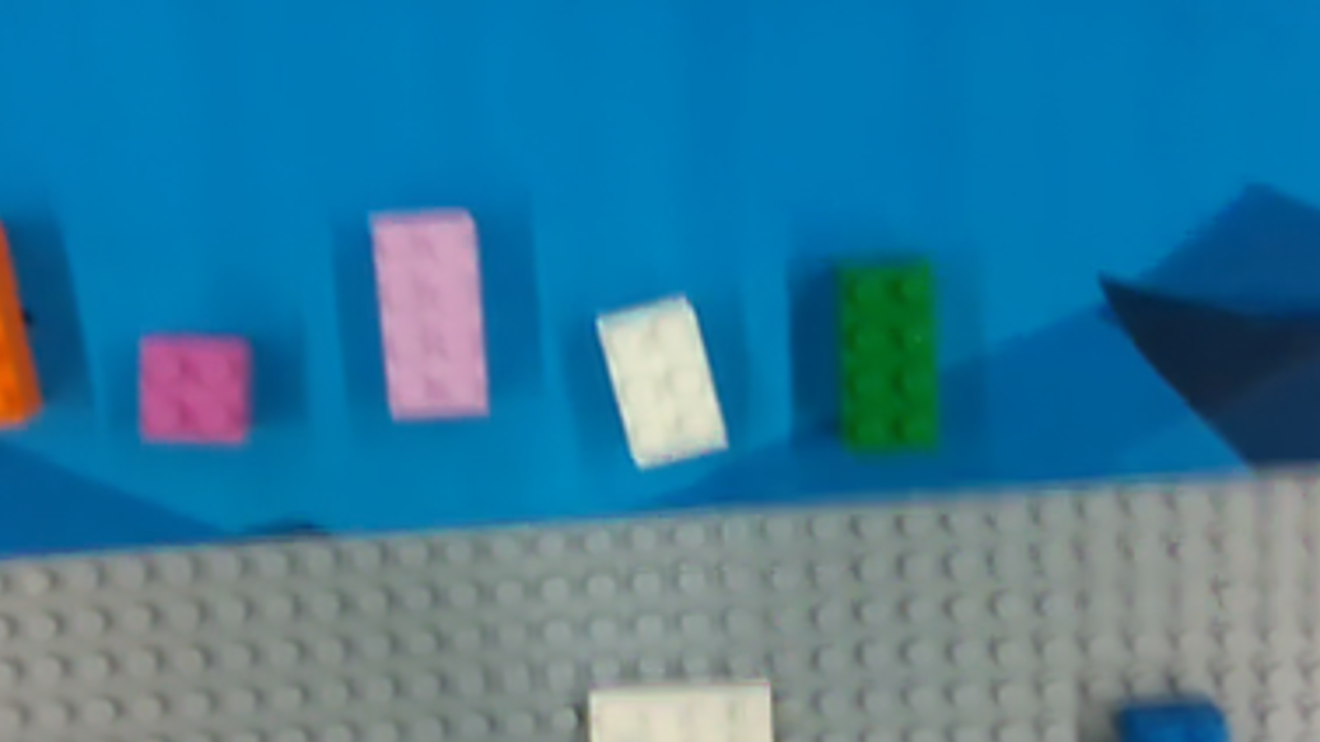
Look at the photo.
From the image, estimate how long the white block near 649,337 really is. Give it in inches. Round it.

Around 1 in

How far is the small blue brick near 1171,729 from me, looking through this camera? Give it in inches. Round it.

Around 11 in

At what distance from the camera does the white block near 649,337 appear? Give it in inches. Round it.

Around 10 in

I want to know how far the small green plastic Lego brick near 891,372 is from the camera. Give it in inches. Round it.

Around 10 in

